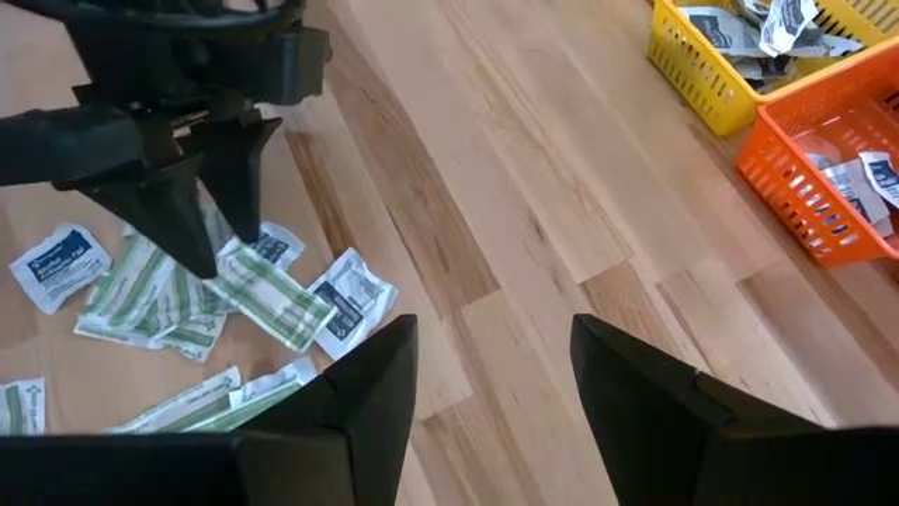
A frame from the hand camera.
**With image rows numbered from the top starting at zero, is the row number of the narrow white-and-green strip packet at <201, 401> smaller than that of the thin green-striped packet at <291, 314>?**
no

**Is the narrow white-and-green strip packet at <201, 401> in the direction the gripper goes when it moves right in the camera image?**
no

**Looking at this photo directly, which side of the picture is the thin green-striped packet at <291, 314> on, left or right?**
left

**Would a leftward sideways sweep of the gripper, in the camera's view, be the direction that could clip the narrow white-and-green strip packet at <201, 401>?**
yes

